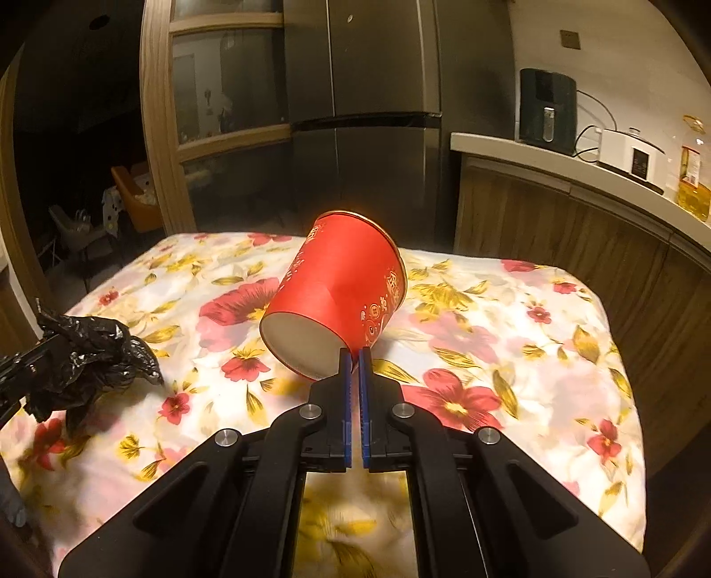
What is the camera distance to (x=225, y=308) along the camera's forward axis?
0.256 meters

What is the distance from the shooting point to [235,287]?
0.293m

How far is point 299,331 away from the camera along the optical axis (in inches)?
4.90

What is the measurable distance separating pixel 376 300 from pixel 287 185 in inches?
49.42

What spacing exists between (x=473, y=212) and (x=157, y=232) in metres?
2.024

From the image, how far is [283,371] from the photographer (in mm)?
196

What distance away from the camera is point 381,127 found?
67.4 centimetres

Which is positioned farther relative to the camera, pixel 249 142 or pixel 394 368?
pixel 249 142

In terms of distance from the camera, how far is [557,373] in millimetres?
189

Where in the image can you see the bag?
(89, 360)

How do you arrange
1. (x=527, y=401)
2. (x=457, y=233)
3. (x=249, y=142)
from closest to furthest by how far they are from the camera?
1. (x=527, y=401)
2. (x=457, y=233)
3. (x=249, y=142)

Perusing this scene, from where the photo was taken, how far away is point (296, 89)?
0.874 metres

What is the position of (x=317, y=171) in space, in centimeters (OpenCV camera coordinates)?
(-14.1, -46.7, 99.5)

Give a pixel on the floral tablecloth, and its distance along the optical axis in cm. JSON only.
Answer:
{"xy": [511, 311], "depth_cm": 26.6}

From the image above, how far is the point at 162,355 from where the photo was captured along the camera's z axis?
0.667ft

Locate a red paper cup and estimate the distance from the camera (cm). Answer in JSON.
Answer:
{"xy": [338, 289], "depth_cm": 12.9}

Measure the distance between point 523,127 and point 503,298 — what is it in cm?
82.4

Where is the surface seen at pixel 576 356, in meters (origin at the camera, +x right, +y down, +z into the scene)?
(0.218, 0.064, 0.197)

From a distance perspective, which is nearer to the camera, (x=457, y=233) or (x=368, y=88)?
(x=368, y=88)

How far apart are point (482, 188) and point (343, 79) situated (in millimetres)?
543
